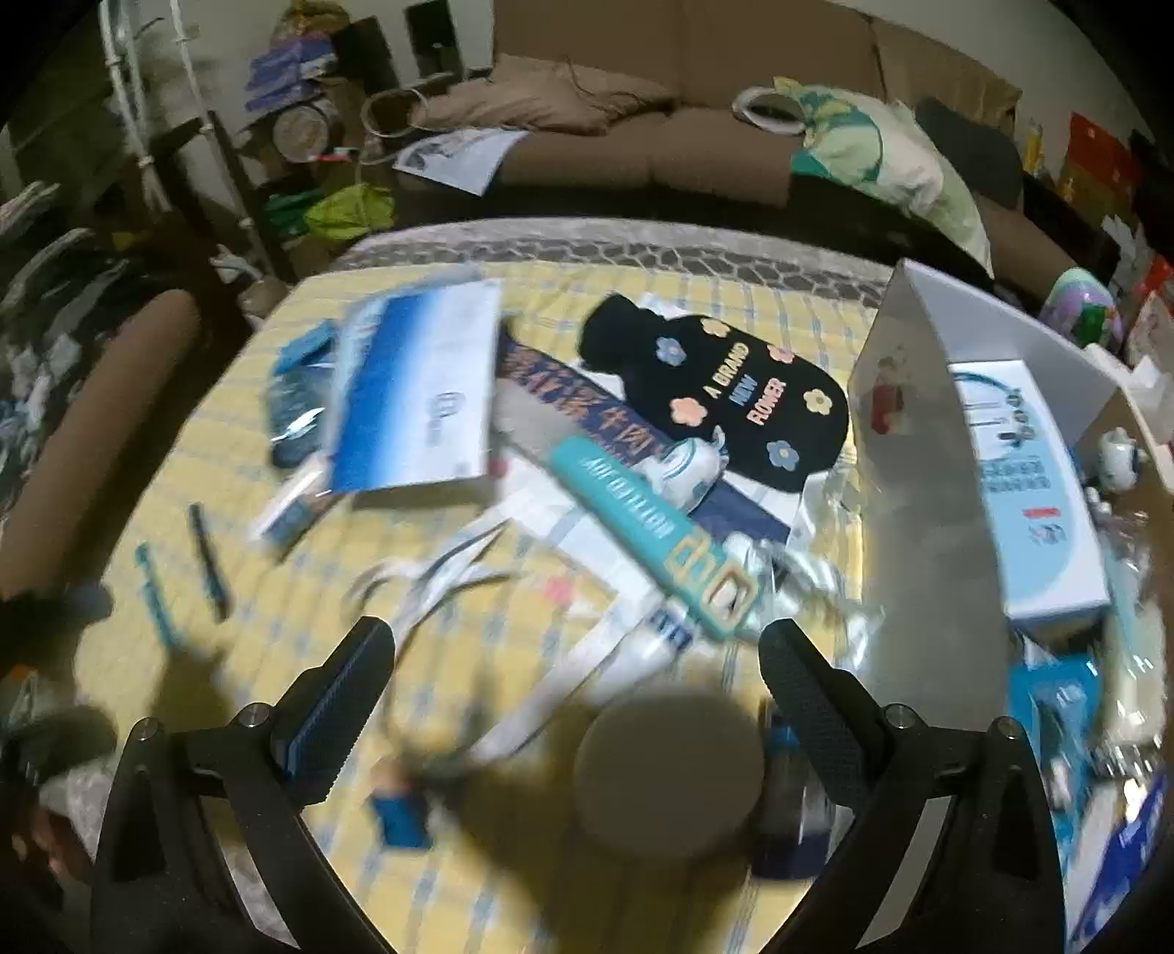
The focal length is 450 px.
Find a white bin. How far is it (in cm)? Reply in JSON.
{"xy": [932, 470], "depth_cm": 14.4}
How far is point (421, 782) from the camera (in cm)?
17.0
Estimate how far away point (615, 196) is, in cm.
79.4
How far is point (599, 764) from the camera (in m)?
0.15
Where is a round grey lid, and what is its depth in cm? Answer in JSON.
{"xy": [668, 775], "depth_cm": 15.0}
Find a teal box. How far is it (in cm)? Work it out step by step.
Location: (661, 544)
Edges: (633, 559), (681, 512)
Size in the image = √((681 - 633)² + (559 - 512)²) = 67 px
Actual size ≈ 3.1 cm
Depth = focal length × actual size / size in the image = 450 × 3.1 / 67 = 20.8 cm
